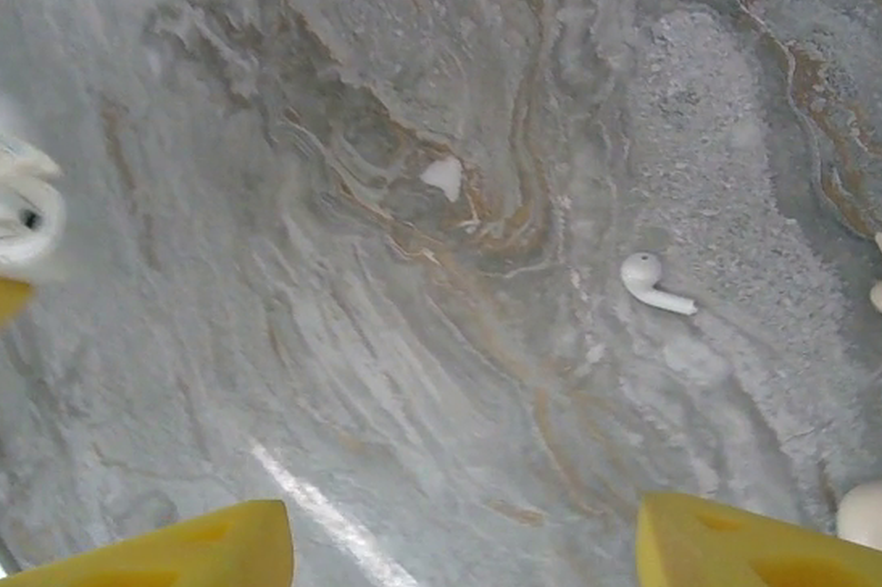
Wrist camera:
How far the fingers are from the earbud at x=642, y=270? A rough figure will do. Write numbers in words.
Answer:
Eighteen centimetres.
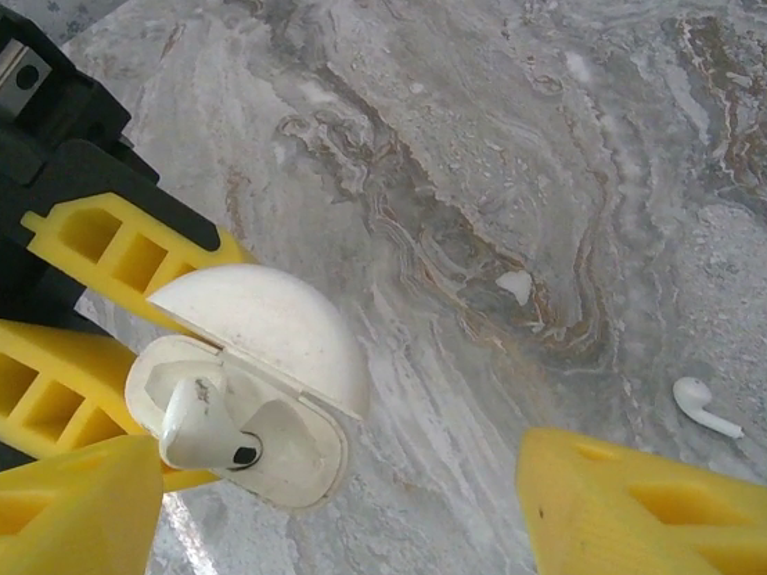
How far the fingers are from the lid at x=258, y=313? A rough figure will do. Write numbers in words.
Answer:
Three centimetres.
